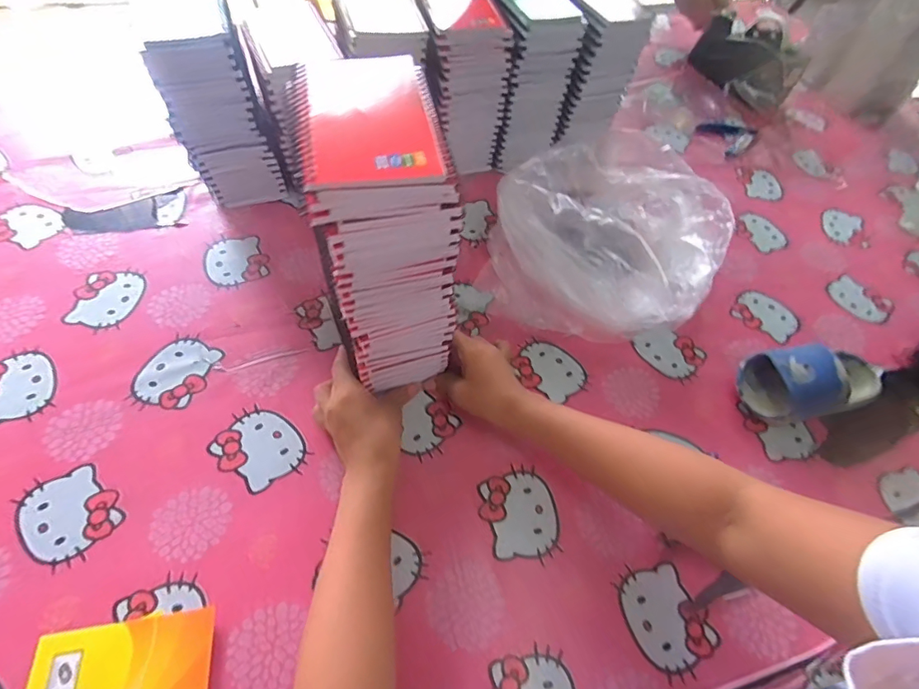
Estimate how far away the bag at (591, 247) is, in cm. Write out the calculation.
Opposite edges: (489, 234), (733, 234)
Physical size ≈ 30.5 cm
Size in pixels = 733 − 489 = 244 px
Focal length ≈ 460 px
Depth = focal length × physical size ÷ size in pixels = 460 × 30.5 ÷ 244 = 57.5 cm
